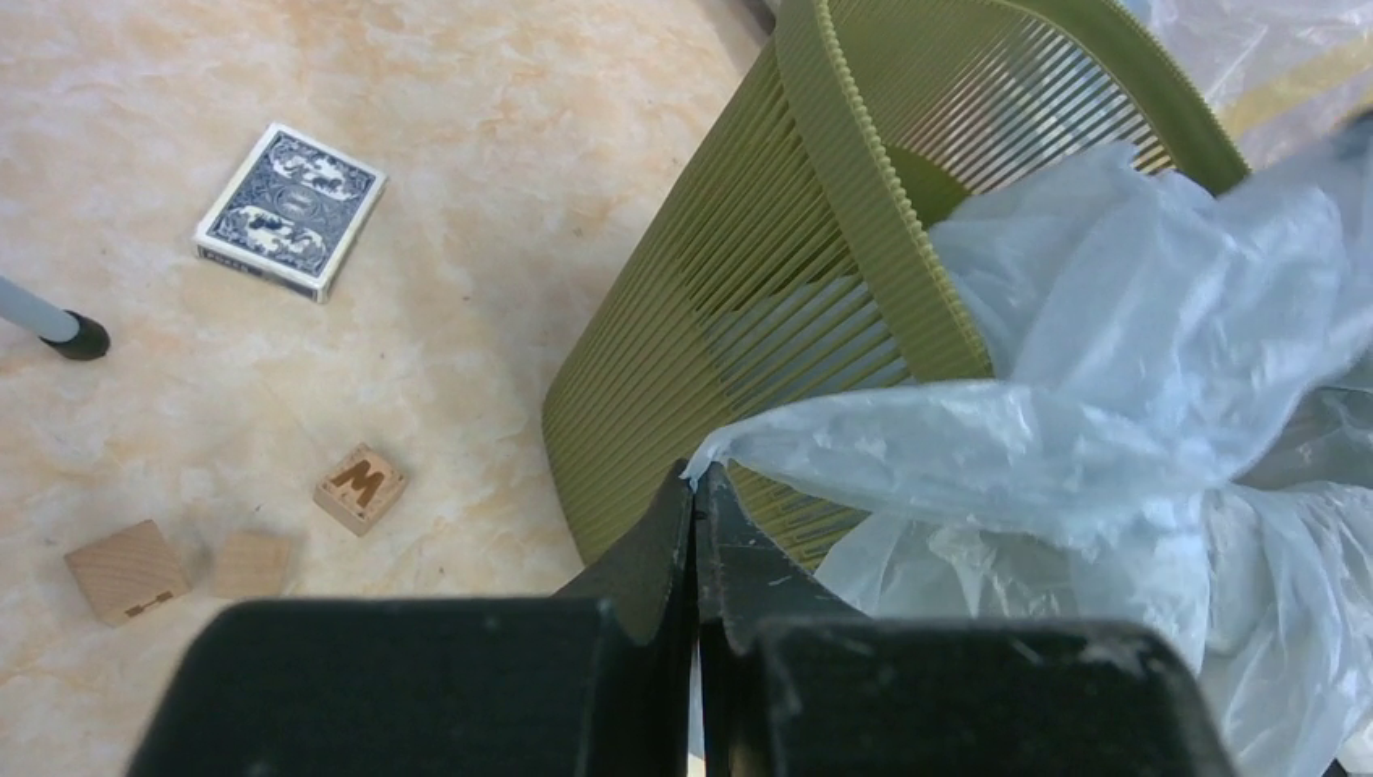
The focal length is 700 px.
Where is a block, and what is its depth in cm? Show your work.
Pixel: (127, 570)
Edges: (109, 536), (146, 610)
Apparent span = √((146 − 109)² + (610 − 536)²) = 83 px
Real span ≈ 3.3 cm
Depth = focal length × real span / apparent span = 700 × 3.3 / 83 = 27.8 cm
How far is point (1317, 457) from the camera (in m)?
0.212
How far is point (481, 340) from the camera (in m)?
0.425
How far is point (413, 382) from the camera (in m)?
0.394
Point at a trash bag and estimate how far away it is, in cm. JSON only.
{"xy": [1169, 303], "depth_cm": 15.1}
